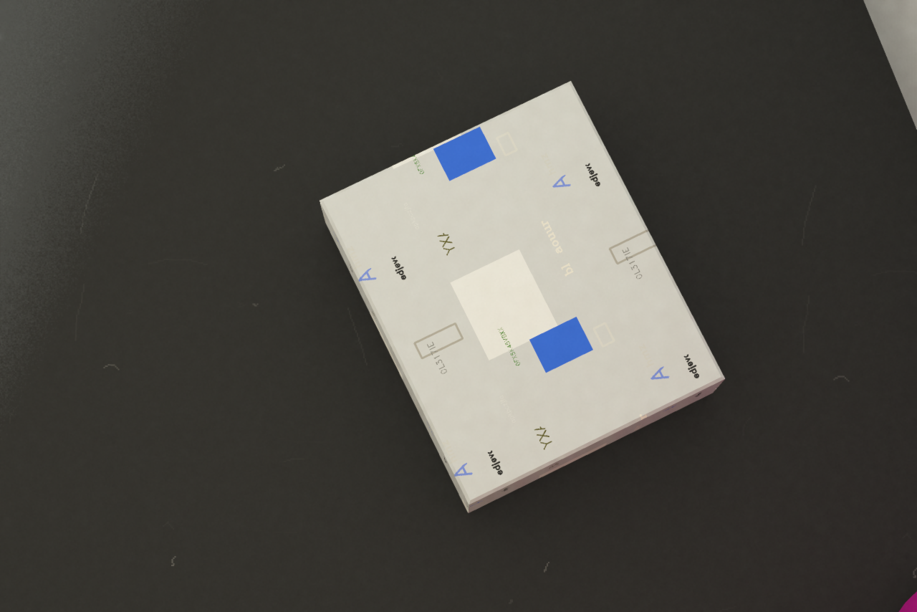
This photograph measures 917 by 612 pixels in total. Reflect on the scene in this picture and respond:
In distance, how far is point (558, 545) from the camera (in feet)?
1.805

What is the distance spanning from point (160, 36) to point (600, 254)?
0.137 metres

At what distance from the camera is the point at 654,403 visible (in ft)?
1.735

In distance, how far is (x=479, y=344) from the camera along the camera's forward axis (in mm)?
531

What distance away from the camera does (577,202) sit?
0.538 m

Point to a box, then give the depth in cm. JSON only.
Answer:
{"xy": [521, 296], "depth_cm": 53.3}

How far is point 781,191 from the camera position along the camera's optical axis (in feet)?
1.860

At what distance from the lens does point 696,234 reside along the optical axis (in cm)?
56.5

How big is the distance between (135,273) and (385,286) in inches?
2.88

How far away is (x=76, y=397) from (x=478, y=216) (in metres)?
0.117

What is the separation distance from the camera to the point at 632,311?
1.748ft

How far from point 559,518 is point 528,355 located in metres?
0.048

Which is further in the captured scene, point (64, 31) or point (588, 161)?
point (64, 31)

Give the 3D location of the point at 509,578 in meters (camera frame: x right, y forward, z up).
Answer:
(0.013, 0.549, -0.070)

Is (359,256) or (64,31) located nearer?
(359,256)

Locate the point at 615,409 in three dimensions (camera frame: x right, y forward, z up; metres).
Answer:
(0.039, 0.528, -0.026)

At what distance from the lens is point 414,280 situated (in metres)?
0.534
